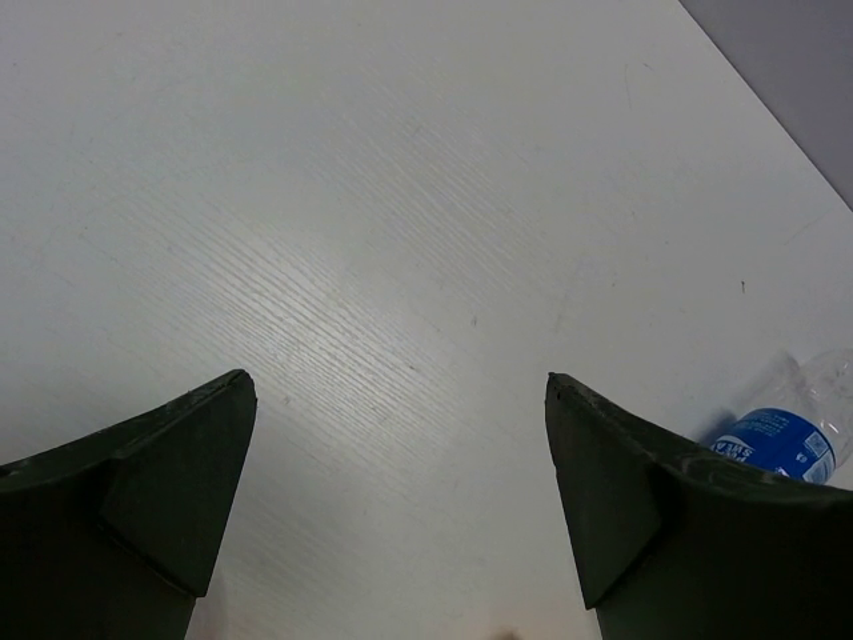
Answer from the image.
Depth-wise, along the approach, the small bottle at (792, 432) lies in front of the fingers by 3.4 in.
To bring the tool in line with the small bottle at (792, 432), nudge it right.
